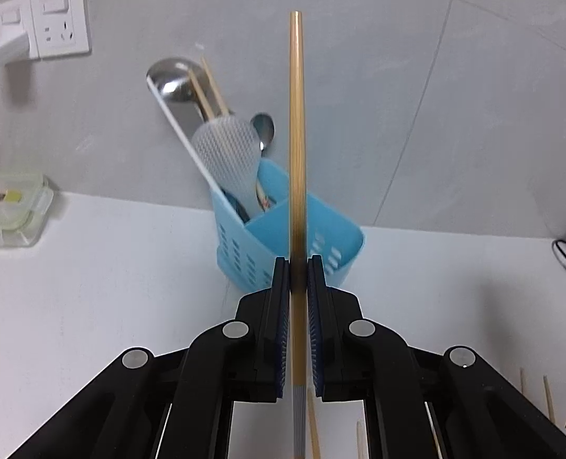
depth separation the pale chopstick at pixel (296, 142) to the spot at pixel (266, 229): 17.7 centimetres
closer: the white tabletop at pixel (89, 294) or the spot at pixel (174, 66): The spot at pixel (174, 66)
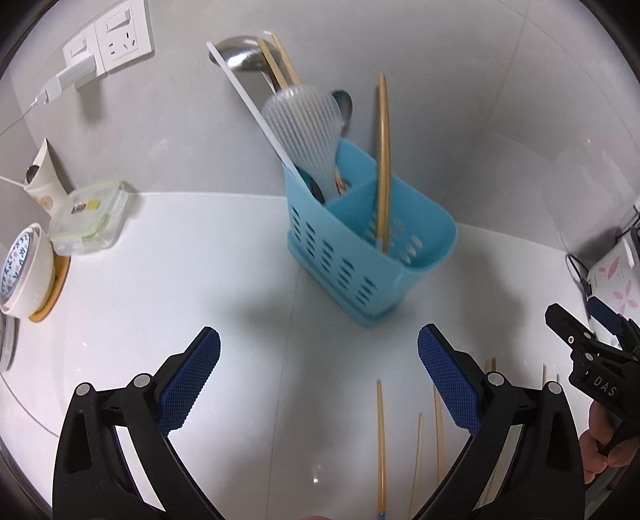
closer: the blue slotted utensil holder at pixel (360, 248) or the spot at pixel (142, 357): The blue slotted utensil holder at pixel (360, 248)
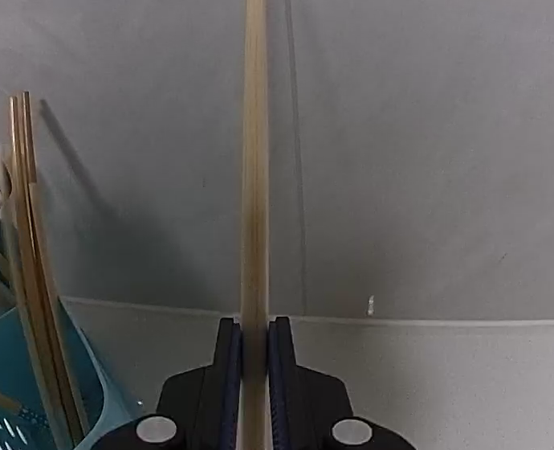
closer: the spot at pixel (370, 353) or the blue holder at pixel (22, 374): The blue holder at pixel (22, 374)
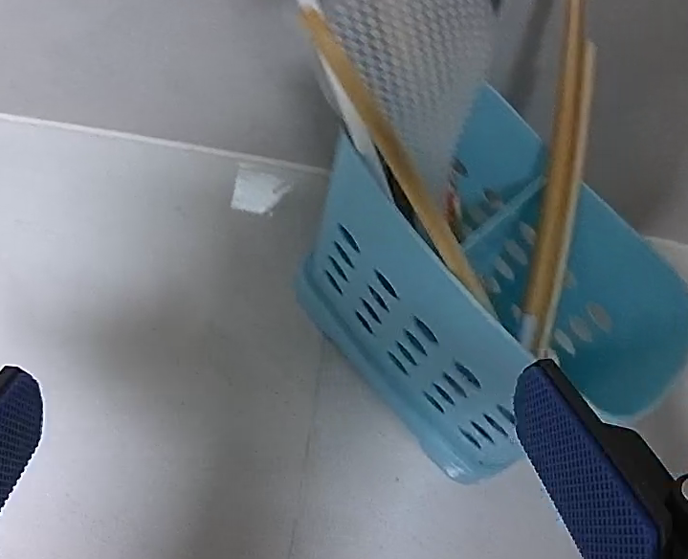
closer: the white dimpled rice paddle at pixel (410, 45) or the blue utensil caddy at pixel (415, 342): The white dimpled rice paddle
